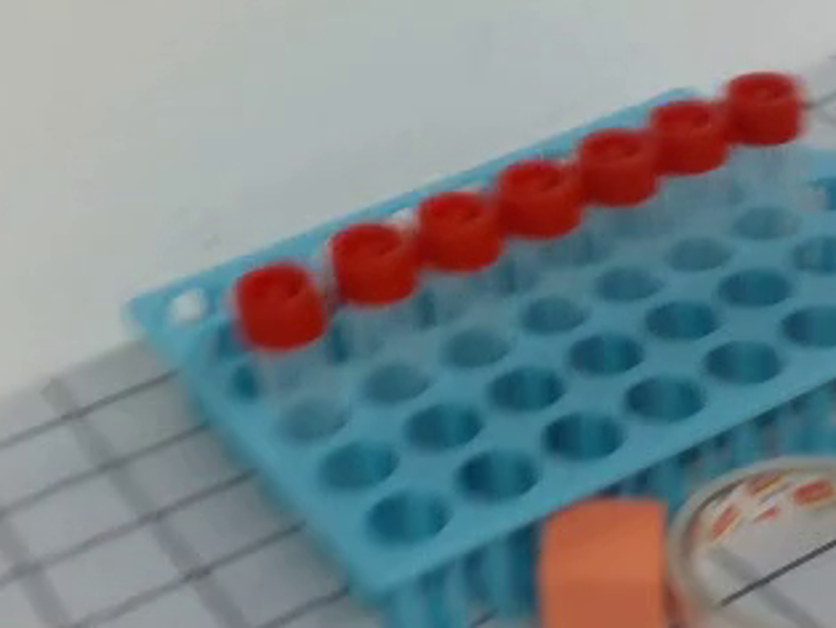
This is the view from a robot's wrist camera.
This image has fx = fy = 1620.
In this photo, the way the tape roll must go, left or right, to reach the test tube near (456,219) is left.
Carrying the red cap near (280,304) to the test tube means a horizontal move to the right in the frame.
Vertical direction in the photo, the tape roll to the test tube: up.
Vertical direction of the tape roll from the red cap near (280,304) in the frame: down
